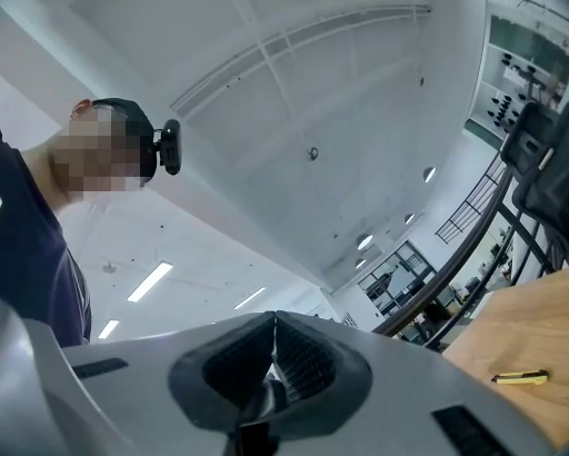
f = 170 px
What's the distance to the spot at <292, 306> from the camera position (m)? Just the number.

5.30

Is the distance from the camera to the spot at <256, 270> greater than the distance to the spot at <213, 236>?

yes

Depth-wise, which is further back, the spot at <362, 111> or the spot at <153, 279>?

spot at <362, 111>

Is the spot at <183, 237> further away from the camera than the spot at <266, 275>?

no

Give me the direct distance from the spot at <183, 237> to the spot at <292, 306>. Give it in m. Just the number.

4.08

